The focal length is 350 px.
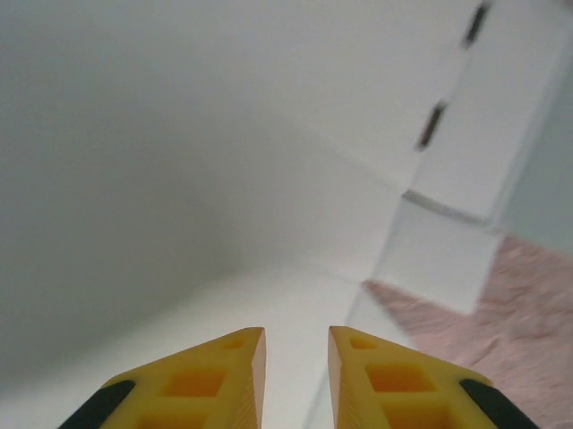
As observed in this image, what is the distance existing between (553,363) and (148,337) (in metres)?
0.250

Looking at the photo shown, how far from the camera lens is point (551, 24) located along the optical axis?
0.559 ft

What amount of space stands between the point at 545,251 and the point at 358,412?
19.8cm

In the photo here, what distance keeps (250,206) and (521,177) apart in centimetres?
14.7

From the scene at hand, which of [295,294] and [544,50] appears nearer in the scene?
[295,294]

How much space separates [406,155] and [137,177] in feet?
0.327

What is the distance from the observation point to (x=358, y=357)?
0.236ft

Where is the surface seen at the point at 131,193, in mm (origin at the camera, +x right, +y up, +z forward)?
(-44, 6, 97)

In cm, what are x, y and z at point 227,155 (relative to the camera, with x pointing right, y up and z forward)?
(-1.9, 1.8, 10.8)

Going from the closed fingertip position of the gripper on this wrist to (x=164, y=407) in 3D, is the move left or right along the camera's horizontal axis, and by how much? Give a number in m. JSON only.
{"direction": "left", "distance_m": 0.022}

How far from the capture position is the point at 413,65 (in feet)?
0.444

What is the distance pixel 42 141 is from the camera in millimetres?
86

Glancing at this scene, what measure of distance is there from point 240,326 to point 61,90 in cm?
8.6

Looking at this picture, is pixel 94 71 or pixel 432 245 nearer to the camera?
pixel 94 71

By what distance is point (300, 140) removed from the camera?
11.9cm

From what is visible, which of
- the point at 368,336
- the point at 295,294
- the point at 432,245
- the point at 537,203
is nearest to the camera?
the point at 368,336

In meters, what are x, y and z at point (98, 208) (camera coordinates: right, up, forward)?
(-0.052, 0.002, 0.094)

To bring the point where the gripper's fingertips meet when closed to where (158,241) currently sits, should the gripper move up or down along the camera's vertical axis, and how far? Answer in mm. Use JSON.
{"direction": "up", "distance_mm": 27}

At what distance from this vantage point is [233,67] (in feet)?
0.343

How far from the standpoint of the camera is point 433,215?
0.153 m

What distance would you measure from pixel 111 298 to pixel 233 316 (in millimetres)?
38

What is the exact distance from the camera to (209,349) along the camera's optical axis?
0.249 feet

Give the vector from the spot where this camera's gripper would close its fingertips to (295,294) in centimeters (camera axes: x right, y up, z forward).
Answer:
(0.0, 0.6, 3.4)

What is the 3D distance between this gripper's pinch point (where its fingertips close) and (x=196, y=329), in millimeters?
37

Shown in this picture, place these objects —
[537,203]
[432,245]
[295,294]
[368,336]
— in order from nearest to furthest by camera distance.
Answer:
1. [368,336]
2. [295,294]
3. [432,245]
4. [537,203]

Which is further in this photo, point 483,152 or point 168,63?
point 483,152

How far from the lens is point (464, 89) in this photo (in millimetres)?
150
